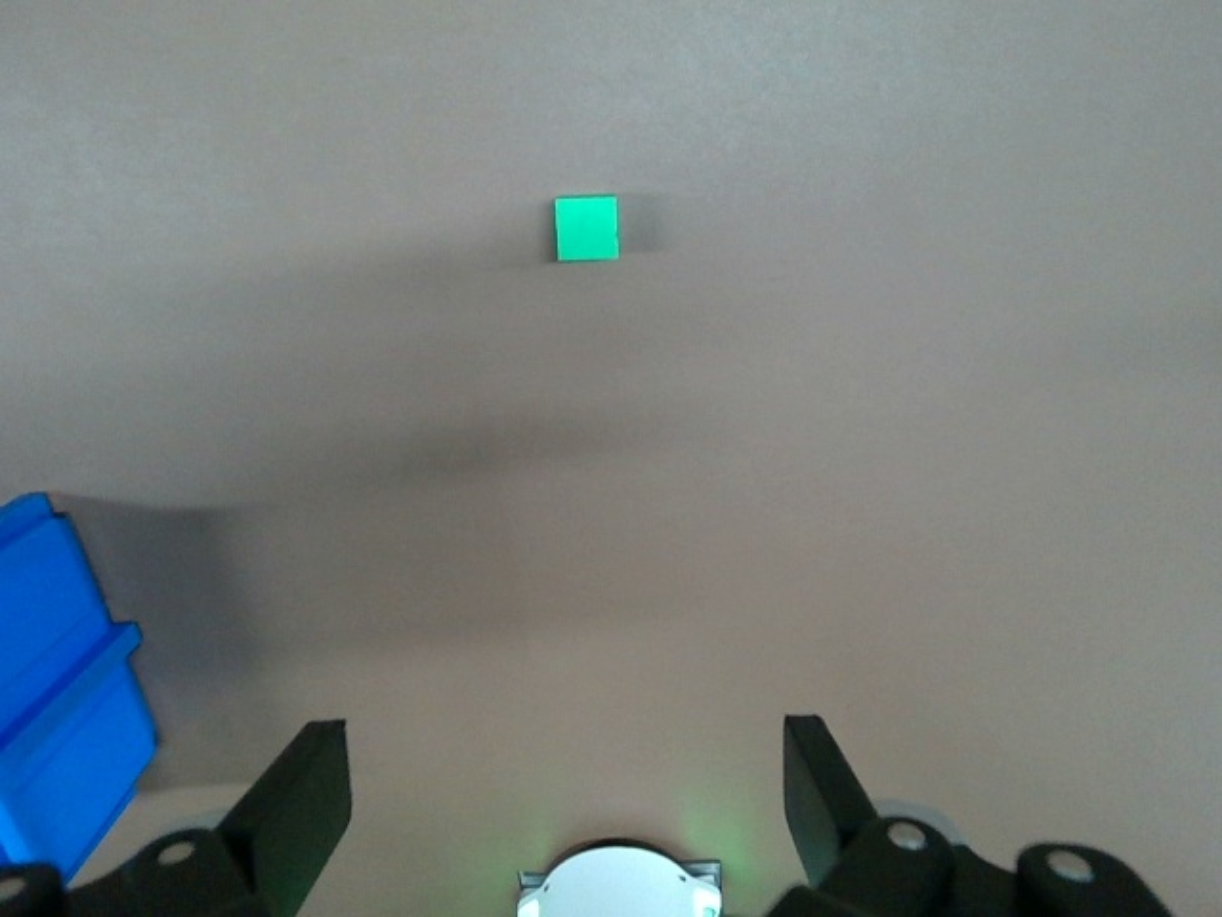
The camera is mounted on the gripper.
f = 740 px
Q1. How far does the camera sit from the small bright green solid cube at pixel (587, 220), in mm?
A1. Roughly 431 mm.

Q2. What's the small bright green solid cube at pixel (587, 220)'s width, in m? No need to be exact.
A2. Around 0.04 m across.

